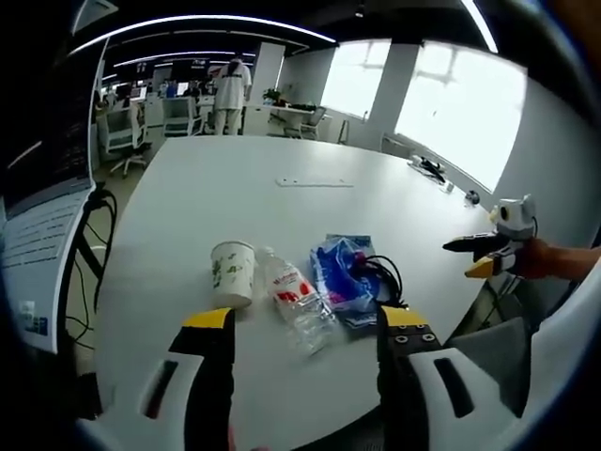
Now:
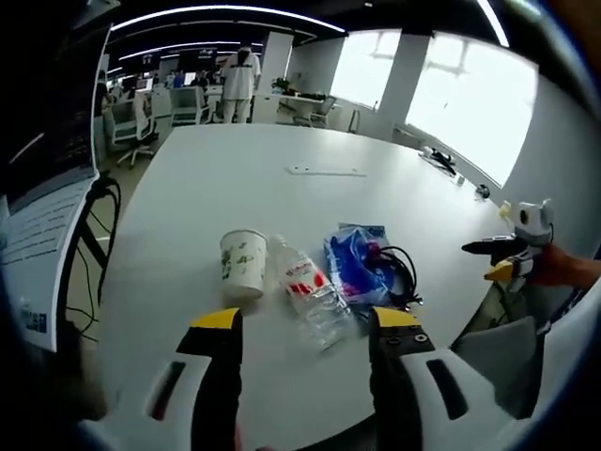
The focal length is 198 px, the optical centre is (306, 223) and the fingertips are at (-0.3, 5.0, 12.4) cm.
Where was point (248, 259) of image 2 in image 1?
[237, 269]
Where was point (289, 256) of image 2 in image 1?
[276, 266]
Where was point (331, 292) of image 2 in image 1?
[317, 300]
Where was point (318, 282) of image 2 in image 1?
[304, 290]
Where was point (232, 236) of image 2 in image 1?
[222, 247]
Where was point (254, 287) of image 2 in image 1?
[243, 295]
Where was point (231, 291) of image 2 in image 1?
[221, 299]
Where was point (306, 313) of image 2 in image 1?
[293, 320]
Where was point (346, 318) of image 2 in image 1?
[331, 324]
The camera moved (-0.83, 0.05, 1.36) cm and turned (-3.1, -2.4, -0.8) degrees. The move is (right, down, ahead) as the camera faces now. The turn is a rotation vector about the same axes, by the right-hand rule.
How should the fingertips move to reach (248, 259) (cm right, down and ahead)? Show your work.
Match in image 1: (237, 269)
Lens distortion: small
Corrected for the turn = (237, 269) rotated by (3.1, 2.4, 0.8) degrees = (246, 256)
Disparity in y = 256 − 259 = -3 px, too small to triangulate
Depth by eye ≈ 23.6 cm
Right of the camera ≈ -7.2 cm
Down from the camera ≈ 4.5 cm
Offset = (right, down, depth) − fingertips = (-7.2, 4.5, 23.6) − (-0.3, 5.0, 12.4) = (-6.9, -0.5, 11.2) cm
Would the fingertips close on that exact spot? no
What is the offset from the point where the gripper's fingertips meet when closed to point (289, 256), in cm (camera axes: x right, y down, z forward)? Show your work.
Match in image 1: (276, 266)
Lens distortion: small
Corrected for the turn = (276, 266) rotated by (3.1, 2.4, 0.8) degrees = (284, 254)
Disparity in x = 284 − 289 = -5 px, too small to triangulate
Depth by eye ≈ 27.2 cm
Right of the camera = (x − centre x) × depth ÷ focal length = (289 − 306) × 27.2 ÷ 198 = -2.3 cm
Down from the camera = (y − centre y) × depth ÷ focal length = (256 − 223) × 27.2 ÷ 198 = 4.5 cm
Offset = (right, down, depth) − fingertips = (-2.3, 4.5, 27.2) − (-0.3, 5.0, 12.4) = (-2.0, -0.5, 14.8) cm
Would the fingertips close on that exact spot? no
